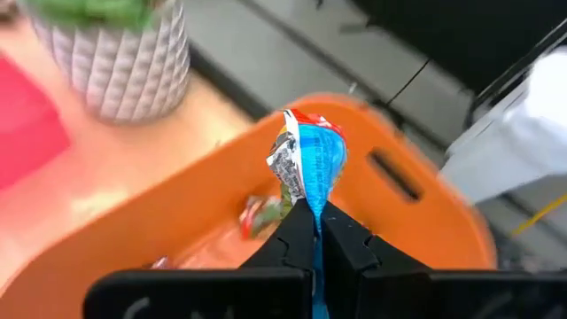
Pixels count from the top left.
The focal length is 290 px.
From the lens, the blue-and-white granola bar near (305,167) is about 9.9 cm away.
From where the picture was taken, point (540,64) is about 101.8 cm away.
The depth of point (216,175) is 21.6 cm.
In terms of distance to the camera, between point (357,91) and point (366,139) the larger belongs to point (357,91).
The distance from the camera to point (37,230) comes out to 25.5 cm.
Between point (132,25) and point (266,224), the nearer to the camera turns out to be point (132,25).
In the real scene, point (266,224) and point (540,64) are separated by 125.8 cm, point to point.
